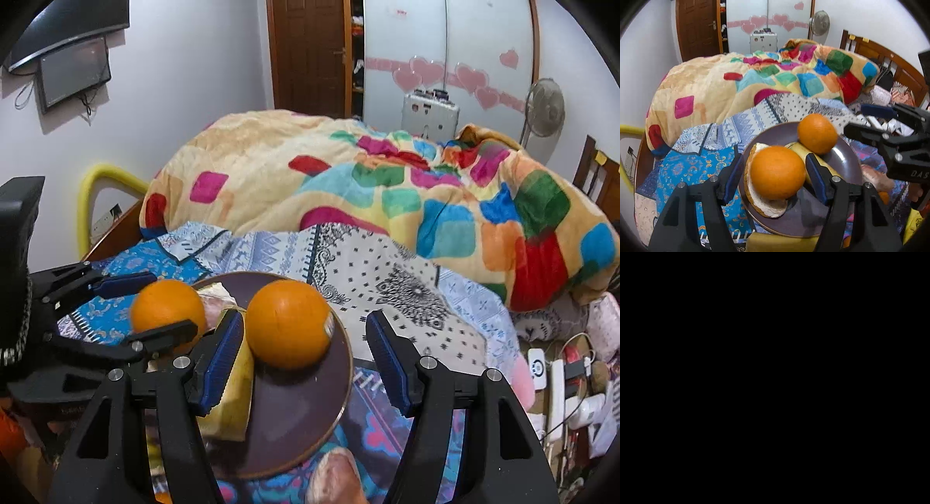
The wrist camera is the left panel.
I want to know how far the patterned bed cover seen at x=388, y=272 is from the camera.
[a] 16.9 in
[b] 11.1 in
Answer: [b] 11.1 in
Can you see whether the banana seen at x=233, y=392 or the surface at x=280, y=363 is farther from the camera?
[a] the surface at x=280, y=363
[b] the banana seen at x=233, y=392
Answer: [a] the surface at x=280, y=363
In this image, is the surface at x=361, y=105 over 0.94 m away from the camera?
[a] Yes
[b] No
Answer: [a] Yes
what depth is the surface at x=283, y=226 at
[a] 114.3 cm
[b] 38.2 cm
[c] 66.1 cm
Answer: [b] 38.2 cm
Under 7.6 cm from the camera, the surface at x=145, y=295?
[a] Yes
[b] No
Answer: [b] No
